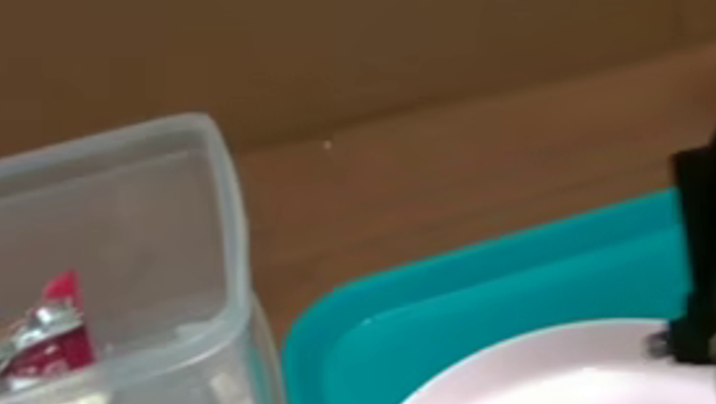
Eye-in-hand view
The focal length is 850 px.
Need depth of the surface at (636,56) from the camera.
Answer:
Approx. 0.63 m.
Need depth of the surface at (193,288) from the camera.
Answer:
Approx. 0.43 m.
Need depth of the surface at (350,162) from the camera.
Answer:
Approx. 0.58 m.
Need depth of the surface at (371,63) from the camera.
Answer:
Approx. 0.61 m.
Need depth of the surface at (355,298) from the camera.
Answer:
Approx. 0.41 m.
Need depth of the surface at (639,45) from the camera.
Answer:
Approx. 0.63 m.
